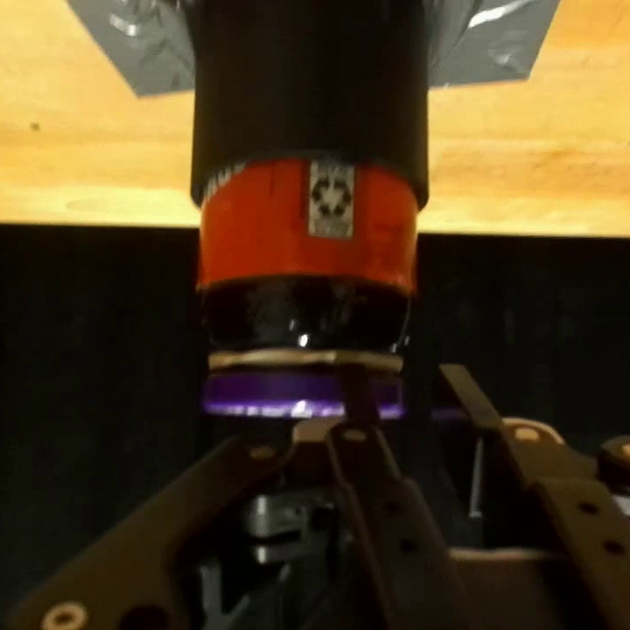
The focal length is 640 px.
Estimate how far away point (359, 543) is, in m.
0.089
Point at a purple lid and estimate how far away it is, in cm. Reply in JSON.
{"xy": [274, 392], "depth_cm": 17.5}
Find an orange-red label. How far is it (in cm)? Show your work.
Pixel: (305, 217)
Edge pixels: (201, 222), (414, 228)
Size in pixels = sqrt((414 - 201)**2 + (228 - 222)**2) = 213 px
True size ~ 6.4 cm
Distance from the camera = focal length * true size / size in pixels = 640 * 6.4 / 213 = 19.2 cm
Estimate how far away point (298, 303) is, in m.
0.174
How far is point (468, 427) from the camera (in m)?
0.142
